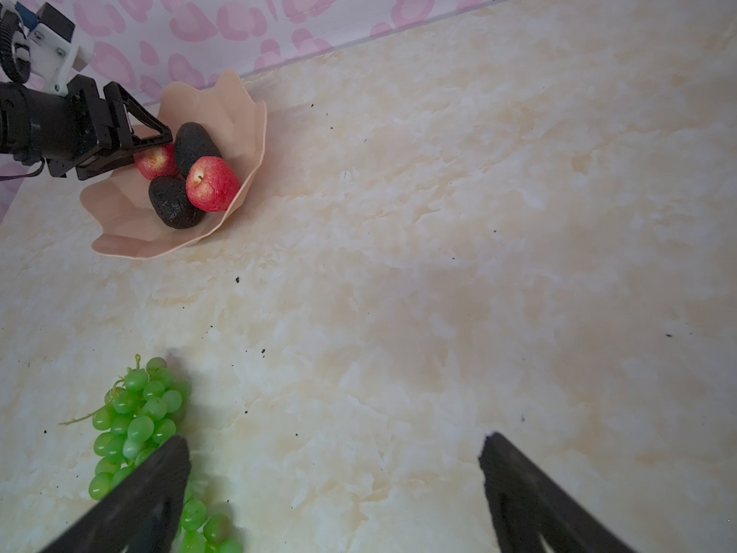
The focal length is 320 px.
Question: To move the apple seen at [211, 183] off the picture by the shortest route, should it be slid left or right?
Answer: Left

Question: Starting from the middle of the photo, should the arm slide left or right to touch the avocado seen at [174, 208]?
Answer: Left

